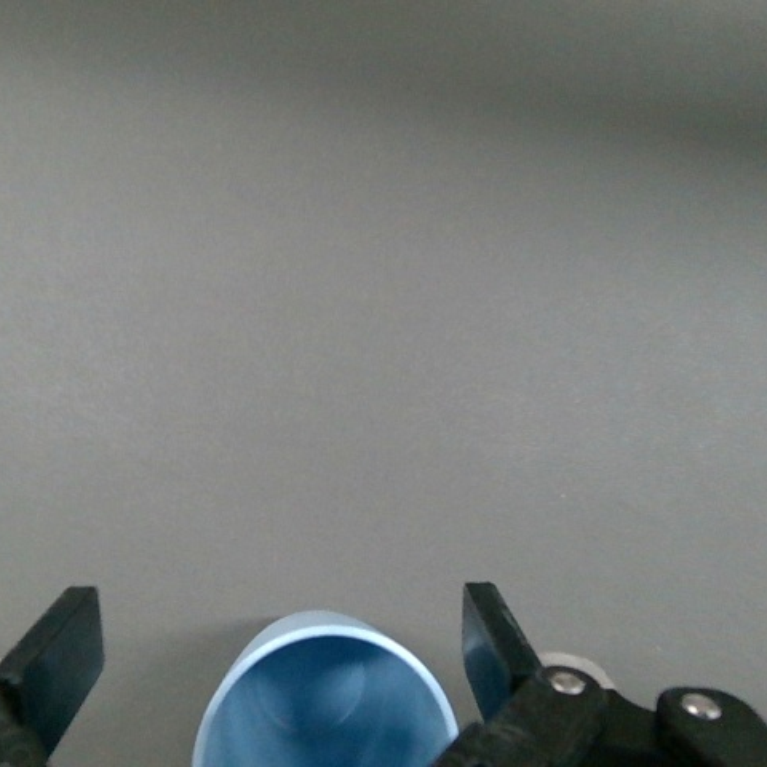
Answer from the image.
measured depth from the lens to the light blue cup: 281mm.
